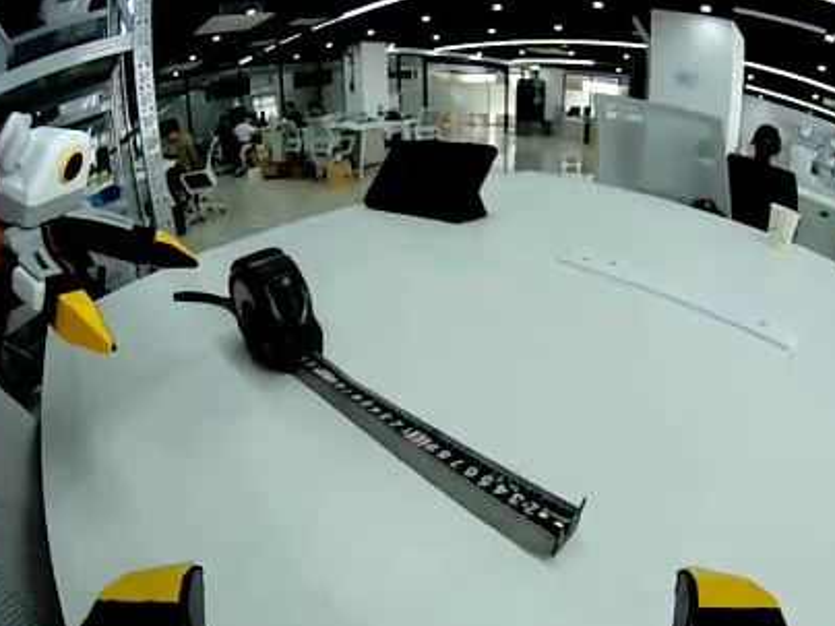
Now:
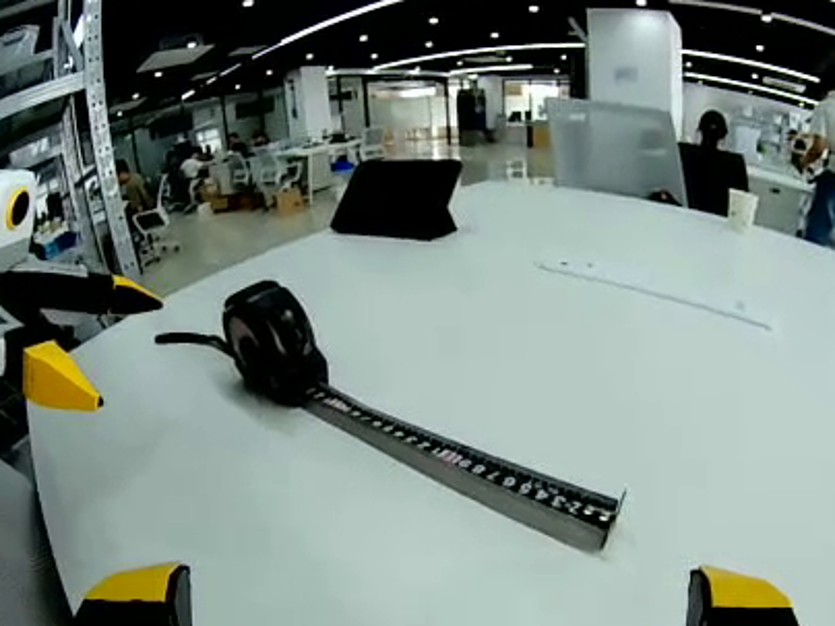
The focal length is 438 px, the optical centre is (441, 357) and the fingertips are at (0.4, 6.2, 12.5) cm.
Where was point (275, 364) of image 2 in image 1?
[271, 330]
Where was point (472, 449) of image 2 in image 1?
[442, 434]
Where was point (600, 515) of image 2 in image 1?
[555, 520]
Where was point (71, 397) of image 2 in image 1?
[89, 340]
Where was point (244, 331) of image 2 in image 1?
[246, 295]
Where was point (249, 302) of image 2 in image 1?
[250, 267]
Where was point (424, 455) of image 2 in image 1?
[396, 435]
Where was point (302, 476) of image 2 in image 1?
[284, 445]
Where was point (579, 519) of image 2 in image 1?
[533, 521]
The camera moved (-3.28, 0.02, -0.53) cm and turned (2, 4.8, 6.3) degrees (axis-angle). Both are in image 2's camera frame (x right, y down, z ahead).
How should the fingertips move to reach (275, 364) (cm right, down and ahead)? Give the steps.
In image 1: (271, 330)
Lens distortion: small
Without the rotation = (271, 330) rotated by (-2, -4.8, -6.3) degrees = (226, 366)
Disparity in x = 226 - 275 = -49 px
Pixels from centre = 226 - 441 = -215 px
Depth = (focal length * move right - pixels from centre * move ahead) / disparity = (438 * (-3.28) - (-215) * (-0.53)) / (-49) = (-1436.64 - 113.95) / (-49) = -1550.59 / (-49) = 31.6 cm
Right of the camera: about -12.6 cm
Down from the camera: about 0.5 cm
Offset = (right, down, depth) - fingertips = (-12.6, 0.5, 31.6) - (0.4, 6.2, 12.5) = (-13.0, -5.7, 19.1) cm
Between the fingers? no
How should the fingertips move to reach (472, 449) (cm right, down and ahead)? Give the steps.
In image 1: (442, 434)
Lens distortion: small
Without the rotation = (442, 434) rotated by (-2, -4.8, -6.3) degrees = (415, 452)
Disparity in x = 415 - 472 = -57 px
Pixels from centre = 415 - 441 = -26 px
Depth = (focal length * move right - pixels from centre * move ahead) / disparity = (438 * (-3.28) - (-26) * (-0.53)) / (-57) = (-1436.64 - 13.78) / (-57) = -1450.42 / (-57) = 25.4 cm
Right of the camera = (x - centre x) * depth / focal length = (472 - 441) * 25.4 / 438 = 1.8 cm
Down from the camera = (y - centre y) * depth / focal length = (449 - 357) * 25.4 / 438 = 5.3 cm
Offset = (right, down, depth) - fingertips = (1.8, 5.3, 25.4) - (0.4, 6.2, 12.5) = (1.4, -0.9, 12.9) cm
Between the fingers? no
